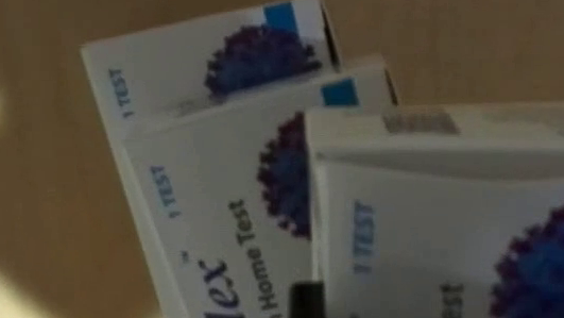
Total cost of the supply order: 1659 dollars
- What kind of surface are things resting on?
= A plain brown surface
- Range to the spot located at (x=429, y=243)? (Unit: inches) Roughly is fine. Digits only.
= 5
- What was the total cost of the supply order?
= 1659 dollars
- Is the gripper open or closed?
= Can't tell from this view
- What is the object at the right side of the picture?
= It is a white test box with a blue and purple virus printed on it.
